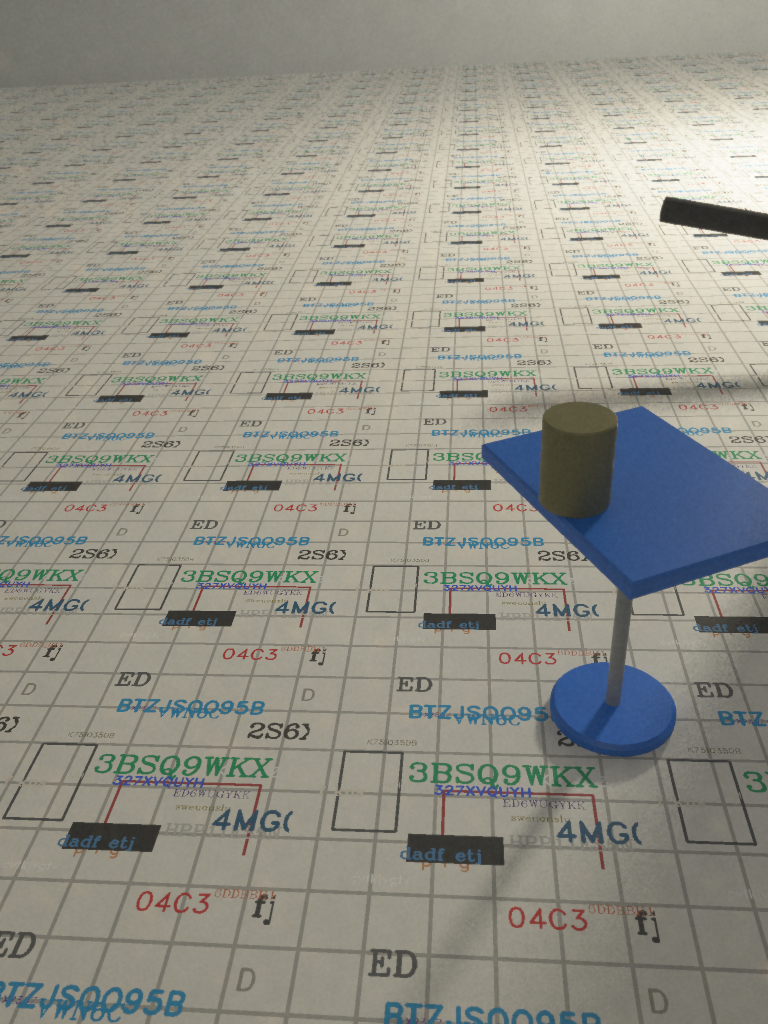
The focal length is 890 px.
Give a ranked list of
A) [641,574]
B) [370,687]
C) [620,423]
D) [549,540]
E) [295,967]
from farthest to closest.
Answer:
[549,540], [370,687], [620,423], [295,967], [641,574]

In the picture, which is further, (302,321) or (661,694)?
(302,321)

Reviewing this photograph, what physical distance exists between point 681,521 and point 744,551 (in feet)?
0.087

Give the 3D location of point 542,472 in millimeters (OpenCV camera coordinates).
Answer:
(62, -15, 348)

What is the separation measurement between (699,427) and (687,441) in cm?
31.2

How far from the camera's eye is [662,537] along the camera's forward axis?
333 millimetres

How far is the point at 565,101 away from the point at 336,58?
1026 mm

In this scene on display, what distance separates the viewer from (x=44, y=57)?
9.333ft

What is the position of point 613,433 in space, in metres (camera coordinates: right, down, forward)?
(0.085, -0.029, 0.332)

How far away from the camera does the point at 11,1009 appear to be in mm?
330

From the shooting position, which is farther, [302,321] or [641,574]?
[302,321]

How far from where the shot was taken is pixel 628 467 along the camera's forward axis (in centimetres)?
37.8

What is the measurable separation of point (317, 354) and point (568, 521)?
0.544m

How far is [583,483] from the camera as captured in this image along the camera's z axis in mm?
338

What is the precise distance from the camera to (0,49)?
9.326ft

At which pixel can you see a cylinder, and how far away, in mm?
[577, 459], 333 mm

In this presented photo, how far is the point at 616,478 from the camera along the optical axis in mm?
371

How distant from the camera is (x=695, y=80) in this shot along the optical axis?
2229 mm
